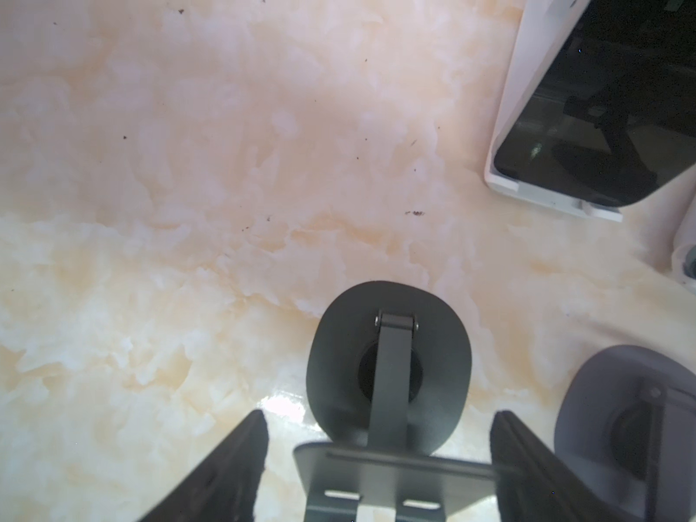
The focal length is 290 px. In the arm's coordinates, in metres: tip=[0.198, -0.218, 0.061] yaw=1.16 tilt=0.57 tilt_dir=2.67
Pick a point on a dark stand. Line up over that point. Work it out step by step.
Dark stand: pixel (346, 353)
Going straight down, the gripper lands at: (370, 379)
Gap right in the picture ~ -0.011 m
Gap up in the picture ~ 0.014 m
Picture right, in the arm's axes = (cos(yaw), sin(yaw)) = (cos(1.16), sin(1.16)) = (0.399, 0.917)
Picture up, in the arm's axes = (-sin(yaw), cos(yaw)) = (-0.917, 0.399)
Move = gap right * picture right + gap up * picture up = -0.011 * (0.399, 0.917) + 0.014 * (-0.917, 0.399) = (-0.017, -0.005) m
Goal = tip + move = (0.198, -0.218) + (-0.017, -0.005) = (0.181, -0.223) m
Distance to move = sqrt((-0.017)**2 + (-0.005)**2) = 0.018 m
Lined up before the move (within 0.02 m)? 0.018 < 0.02, so yes
